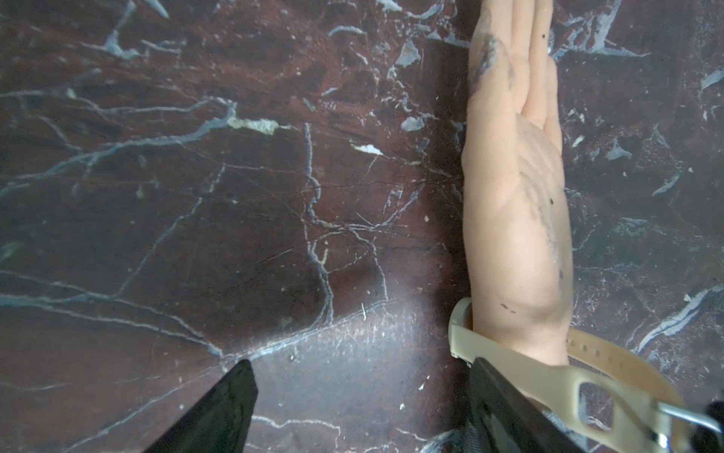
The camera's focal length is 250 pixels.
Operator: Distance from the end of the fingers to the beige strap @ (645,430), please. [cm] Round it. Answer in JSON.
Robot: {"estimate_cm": 9}
